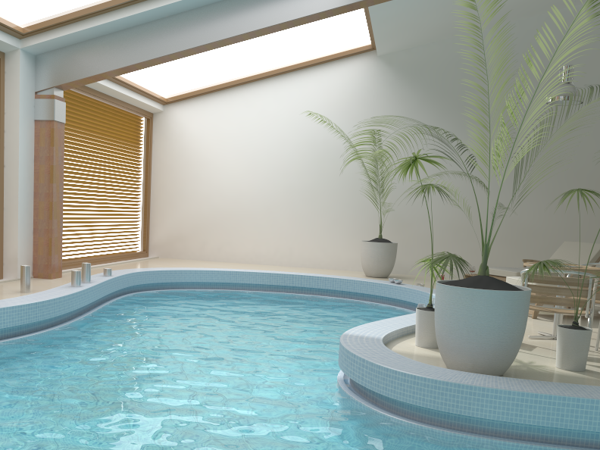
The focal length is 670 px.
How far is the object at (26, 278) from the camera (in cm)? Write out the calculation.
Edges: (25, 264), (25, 292)
Actual size ≈ 33.1 cm
Size in the image = 292 - 264 = 28 px
Distance = focal length * actual size / size in the image = 670 * 33.1 / 28 = 792.0 cm
